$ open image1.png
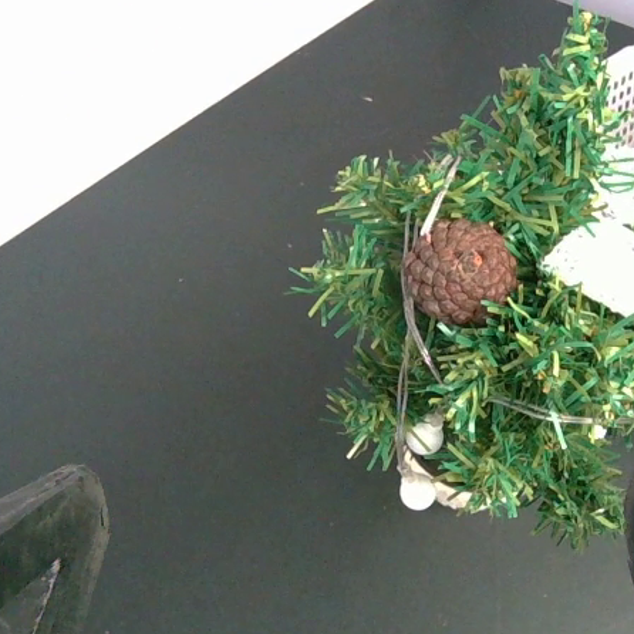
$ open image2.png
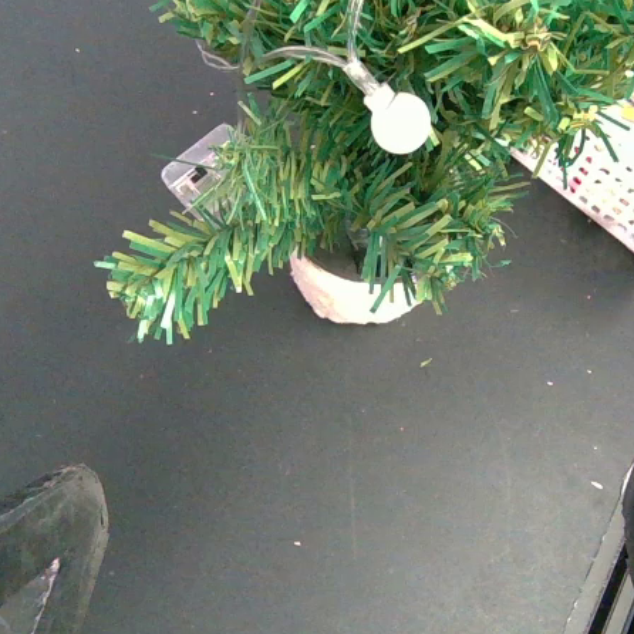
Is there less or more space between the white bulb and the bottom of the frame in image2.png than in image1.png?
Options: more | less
more
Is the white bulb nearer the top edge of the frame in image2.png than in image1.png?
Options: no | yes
yes
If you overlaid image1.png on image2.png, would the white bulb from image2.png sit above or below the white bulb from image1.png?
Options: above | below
above
